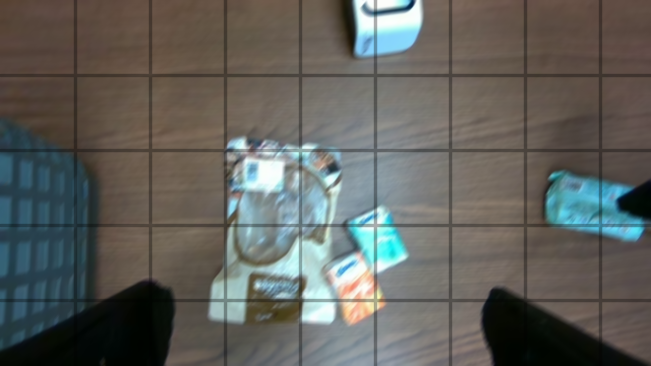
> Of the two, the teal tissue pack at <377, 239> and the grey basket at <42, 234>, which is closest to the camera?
the grey basket
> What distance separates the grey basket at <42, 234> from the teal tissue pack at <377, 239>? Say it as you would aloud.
thirty-four centimetres
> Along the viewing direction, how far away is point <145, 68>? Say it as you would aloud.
forty-five centimetres
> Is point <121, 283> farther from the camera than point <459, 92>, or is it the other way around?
point <459, 92>
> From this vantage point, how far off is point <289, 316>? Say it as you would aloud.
forty-one centimetres
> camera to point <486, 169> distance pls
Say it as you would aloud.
forty-seven centimetres
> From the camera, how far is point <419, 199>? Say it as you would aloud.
forty-five centimetres
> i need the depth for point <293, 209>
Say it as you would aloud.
forty-two centimetres
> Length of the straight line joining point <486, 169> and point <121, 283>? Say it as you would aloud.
fifty-one centimetres
